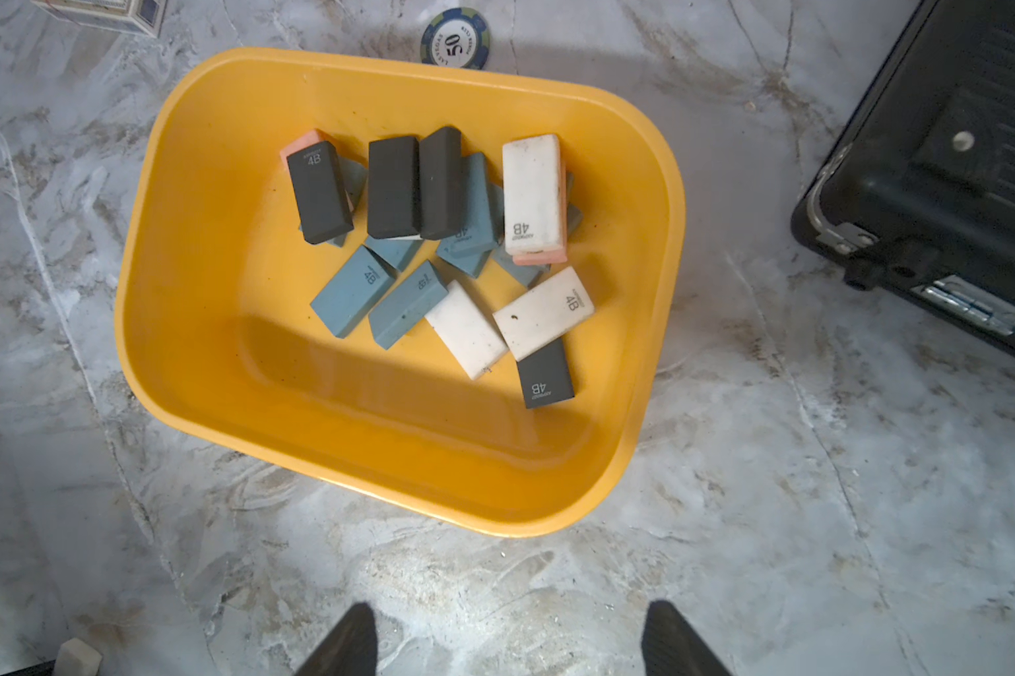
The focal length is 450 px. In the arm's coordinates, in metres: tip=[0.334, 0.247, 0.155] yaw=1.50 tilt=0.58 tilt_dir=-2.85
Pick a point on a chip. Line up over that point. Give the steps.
Chip: pixel (455, 39)
Spot straight below the gripper: (558, 537)
Offset right in the image: about -0.064 m
Offset up in the image: about 0.234 m
Image right, in the arm's axes = (cos(yaw), sin(yaw)) = (cos(1.50), sin(1.50)) = (0.071, 0.997)
Image up, in the arm's axes = (-sin(yaw), cos(yaw)) = (-0.997, 0.071)
Move = offset right * image right + offset up * image up = -0.064 * (0.071, 0.997) + 0.234 * (-0.997, 0.071) = (-0.238, -0.047) m
Target = tip + move = (0.334, 0.247) + (-0.238, -0.047) = (0.096, 0.200) m
Length of the move = sqrt((-0.238)^2 + (-0.047)^2) = 0.243 m
Lined up before moving (within 0.02 m)? 0.243 >= 0.02, so no
